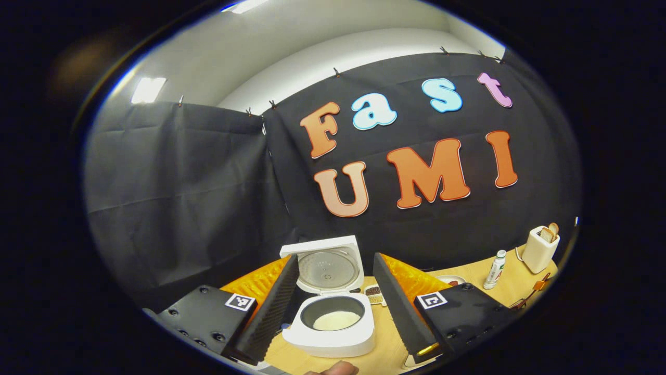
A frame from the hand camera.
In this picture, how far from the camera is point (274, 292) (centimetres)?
8.4cm.
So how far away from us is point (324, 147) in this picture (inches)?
36.3in.
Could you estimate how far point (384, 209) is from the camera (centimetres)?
76.5cm.
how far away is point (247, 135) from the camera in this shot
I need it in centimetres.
104.5cm.
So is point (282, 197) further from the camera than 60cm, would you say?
Yep.
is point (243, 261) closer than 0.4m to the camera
Nope.
